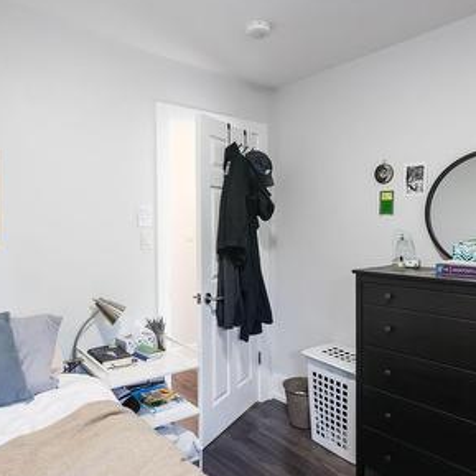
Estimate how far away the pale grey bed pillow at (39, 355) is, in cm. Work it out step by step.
Opposite edges: (35, 314), (44, 392)
Physical span ≈ 35.2 cm
Span in pixels = √((44 − 35)² + (392 − 314)²) = 79 px
Focal length ≈ 410 px
Distance from the camera = focal length × physical span ÷ span in pixels = 410 × 35.2 ÷ 79 = 182.7 cm
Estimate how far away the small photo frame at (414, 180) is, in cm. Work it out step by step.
Opposite edges: (415, 164), (415, 193)
Physical span ≈ 17.3 cm
Span in pixels = 193 − 164 = 29 px
Distance from the camera = focal length × physical span ÷ span in pixels = 410 × 17.3 ÷ 29 = 244.6 cm
